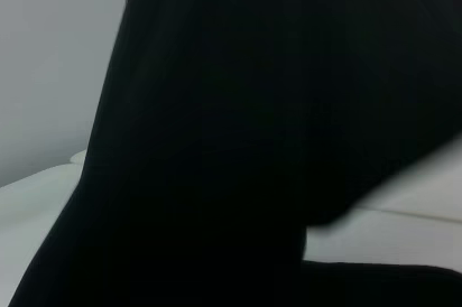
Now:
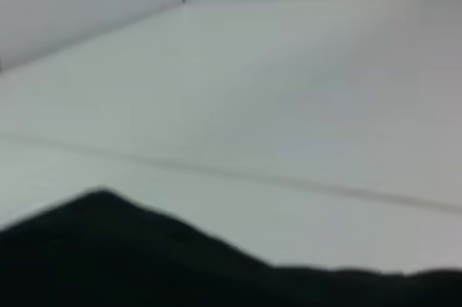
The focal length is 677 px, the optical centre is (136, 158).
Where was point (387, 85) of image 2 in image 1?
out of view
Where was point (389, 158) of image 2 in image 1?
out of view
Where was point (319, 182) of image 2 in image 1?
out of view
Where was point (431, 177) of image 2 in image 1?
out of view
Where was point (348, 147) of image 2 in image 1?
out of view
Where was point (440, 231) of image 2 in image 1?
out of view
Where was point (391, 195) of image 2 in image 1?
out of view
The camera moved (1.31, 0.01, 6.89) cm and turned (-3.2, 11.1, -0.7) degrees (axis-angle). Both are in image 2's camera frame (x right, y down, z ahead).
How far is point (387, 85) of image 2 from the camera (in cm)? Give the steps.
Match in image 1: out of view, so can't triangulate
Estimated depth ~ 60.0 cm
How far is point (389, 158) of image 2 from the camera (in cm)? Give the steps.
Match in image 1: out of view, so can't triangulate
Estimated depth ~ 45.8 cm
